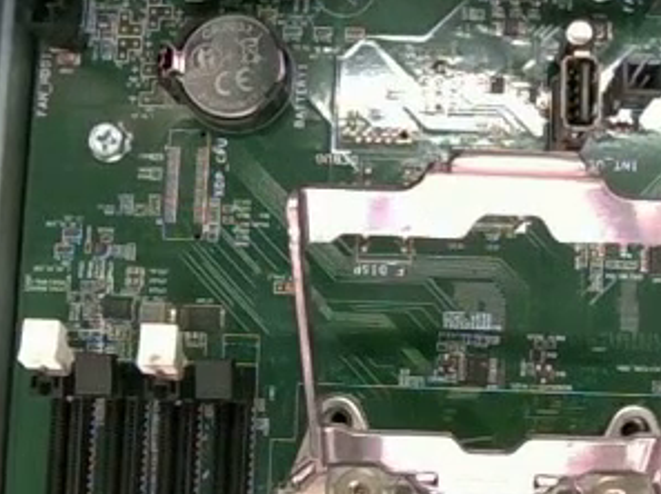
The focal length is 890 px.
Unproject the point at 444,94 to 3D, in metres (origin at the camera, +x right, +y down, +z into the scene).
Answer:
(0.023, -0.030, 0.173)

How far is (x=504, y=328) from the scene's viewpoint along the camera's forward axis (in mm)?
166

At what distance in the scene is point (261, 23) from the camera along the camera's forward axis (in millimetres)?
173

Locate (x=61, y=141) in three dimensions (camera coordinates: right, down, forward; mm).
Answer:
(-52, -20, 180)

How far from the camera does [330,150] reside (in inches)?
6.86

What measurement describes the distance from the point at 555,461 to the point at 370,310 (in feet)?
0.147

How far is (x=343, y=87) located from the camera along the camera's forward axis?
0.176 m

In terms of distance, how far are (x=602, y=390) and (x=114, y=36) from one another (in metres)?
0.118

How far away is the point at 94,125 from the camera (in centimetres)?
18.0

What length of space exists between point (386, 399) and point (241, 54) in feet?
0.232

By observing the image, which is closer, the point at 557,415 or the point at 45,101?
the point at 557,415

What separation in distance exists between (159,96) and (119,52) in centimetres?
1.2

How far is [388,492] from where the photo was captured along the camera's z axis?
6.28 inches

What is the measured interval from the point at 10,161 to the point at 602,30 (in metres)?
0.117

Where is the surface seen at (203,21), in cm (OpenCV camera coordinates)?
(-2.3, -4.2, 17.4)

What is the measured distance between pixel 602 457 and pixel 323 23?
0.326ft

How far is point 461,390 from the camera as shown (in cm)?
16.5

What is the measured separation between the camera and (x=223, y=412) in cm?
16.6

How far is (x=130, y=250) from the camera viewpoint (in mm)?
176
